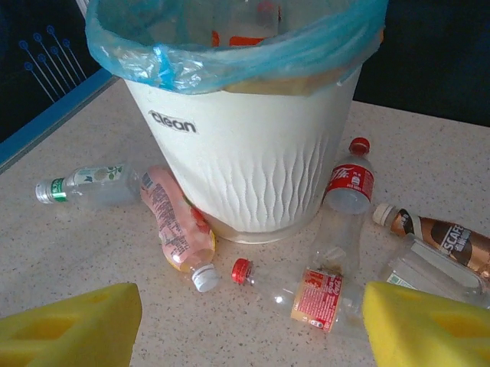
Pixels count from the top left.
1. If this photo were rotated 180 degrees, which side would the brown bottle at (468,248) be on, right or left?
Left
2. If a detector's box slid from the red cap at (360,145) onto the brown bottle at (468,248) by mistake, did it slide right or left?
Right
